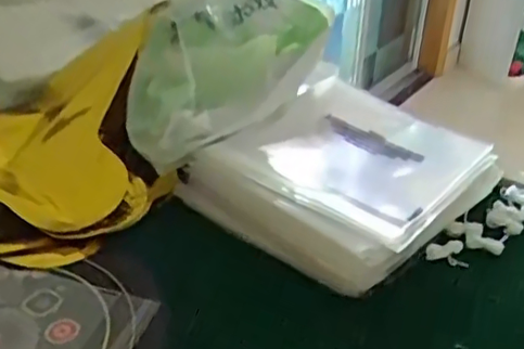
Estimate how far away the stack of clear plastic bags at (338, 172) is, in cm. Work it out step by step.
Edges: (177, 194), (500, 170)
Real size ≈ 30.8 cm
Size in the image = √((500 - 177)² + (194 - 170)²) = 324 px
Focal length ≈ 630 px
Depth = focal length × real size / size in the image = 630 × 30.8 / 324 = 59.9 cm
